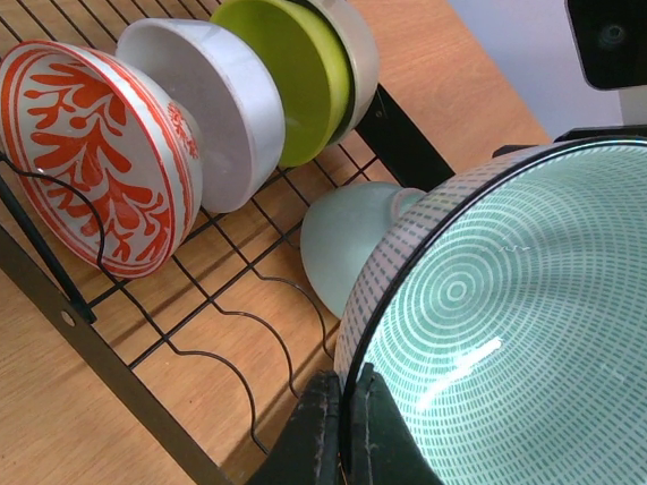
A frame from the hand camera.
(1) Sideways and up-down adjustment to point the claw at the white bowl located at (x=227, y=110)?
Solution: 2.4 inches to the left and 1.3 inches up
(2) What's the lateral misalignment of the yellow-green bowl located at (x=288, y=74) relative to the jaws?
Solution: 1.5 inches to the left
(3) What side-to-side motion aligns the claw with the red-patterned bowl located at (x=91, y=160)?
Solution: 5.8 inches to the left
(4) How far off is the yellow-green bowl located at (x=288, y=74) from whoever took this picture?
Solution: ~11.1 inches
(5) Which direction, left or right, aligns the end effector with the pale green bowl located at (x=527, y=347)?
Solution: right
(6) wrist view, fingers at the yellow-green bowl located at (x=288, y=74), up or down?
Solution: up
